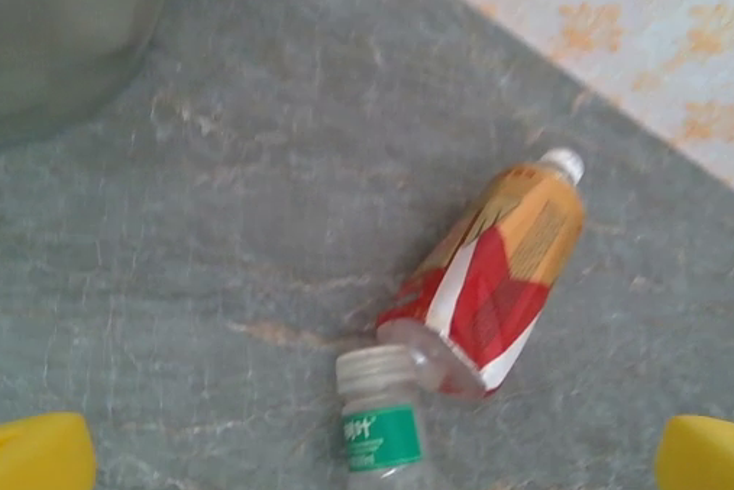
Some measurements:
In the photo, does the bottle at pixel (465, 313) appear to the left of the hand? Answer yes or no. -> No.
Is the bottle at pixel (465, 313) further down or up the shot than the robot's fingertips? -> In the shot, the bottle at pixel (465, 313) appears further up.
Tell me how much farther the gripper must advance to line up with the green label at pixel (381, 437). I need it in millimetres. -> About 132 millimetres.
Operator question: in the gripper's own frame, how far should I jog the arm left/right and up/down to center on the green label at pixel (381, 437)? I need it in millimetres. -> Go 4 millimetres right and 134 millimetres down.
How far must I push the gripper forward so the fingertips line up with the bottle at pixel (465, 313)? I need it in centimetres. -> 17.0 centimetres from the fingertips.
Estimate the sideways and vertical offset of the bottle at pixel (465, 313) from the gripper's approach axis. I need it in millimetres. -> You'd move 46 millimetres right and 89 millimetres down.
